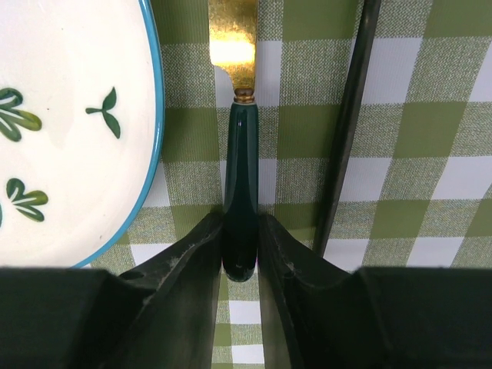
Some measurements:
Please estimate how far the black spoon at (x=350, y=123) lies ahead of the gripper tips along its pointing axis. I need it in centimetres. 1.0
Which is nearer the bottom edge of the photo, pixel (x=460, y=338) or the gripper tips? pixel (x=460, y=338)
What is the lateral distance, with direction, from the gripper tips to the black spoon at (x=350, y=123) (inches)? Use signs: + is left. -1.7
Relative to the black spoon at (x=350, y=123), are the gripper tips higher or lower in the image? lower
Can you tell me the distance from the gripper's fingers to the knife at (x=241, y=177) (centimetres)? 3.9
